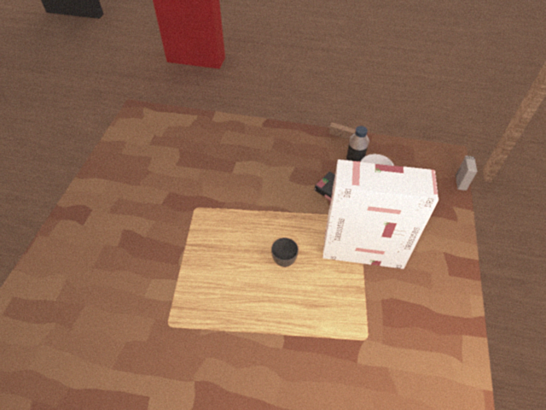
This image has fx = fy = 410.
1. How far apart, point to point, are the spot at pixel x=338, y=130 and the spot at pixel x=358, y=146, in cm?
15 centimetres
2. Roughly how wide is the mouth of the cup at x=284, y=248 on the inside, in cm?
6 centimetres
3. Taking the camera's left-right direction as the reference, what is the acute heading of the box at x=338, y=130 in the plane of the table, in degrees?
25°
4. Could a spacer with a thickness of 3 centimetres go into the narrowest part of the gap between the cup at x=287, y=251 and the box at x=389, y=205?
yep
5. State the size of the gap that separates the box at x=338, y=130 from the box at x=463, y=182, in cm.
30 centimetres
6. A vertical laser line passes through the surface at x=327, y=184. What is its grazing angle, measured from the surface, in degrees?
90°
